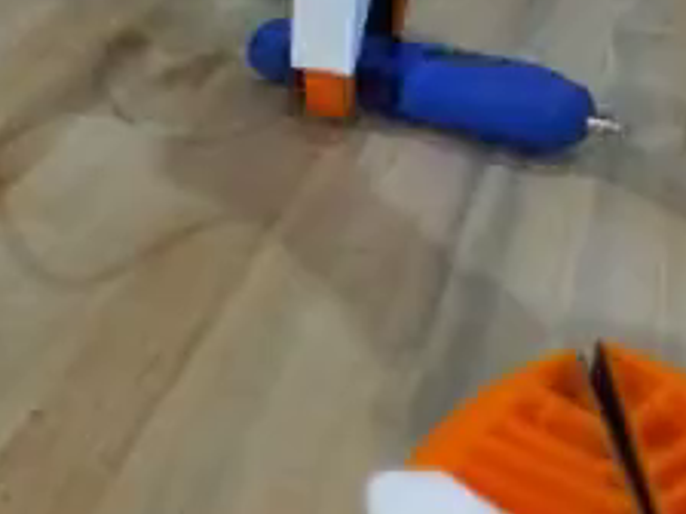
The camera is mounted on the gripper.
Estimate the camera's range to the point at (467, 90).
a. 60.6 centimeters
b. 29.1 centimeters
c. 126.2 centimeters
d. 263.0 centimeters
a. 60.6 centimeters
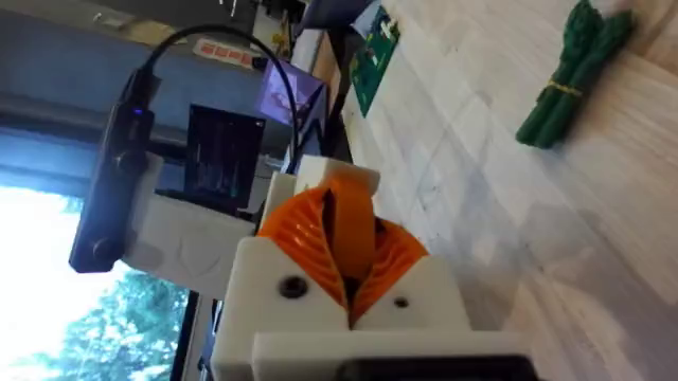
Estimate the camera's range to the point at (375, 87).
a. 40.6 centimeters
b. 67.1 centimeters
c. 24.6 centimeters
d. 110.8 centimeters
b. 67.1 centimeters
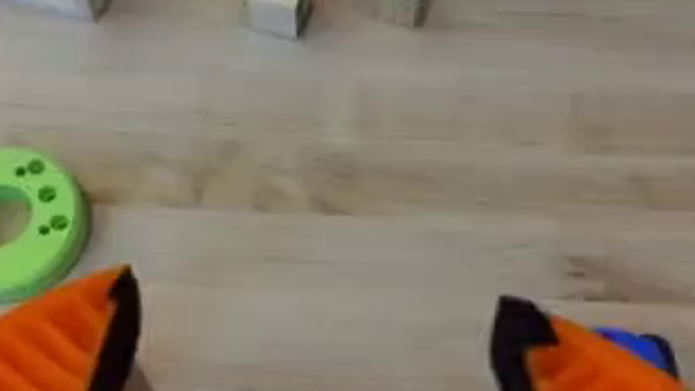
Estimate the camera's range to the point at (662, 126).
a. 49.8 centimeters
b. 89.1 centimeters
a. 49.8 centimeters
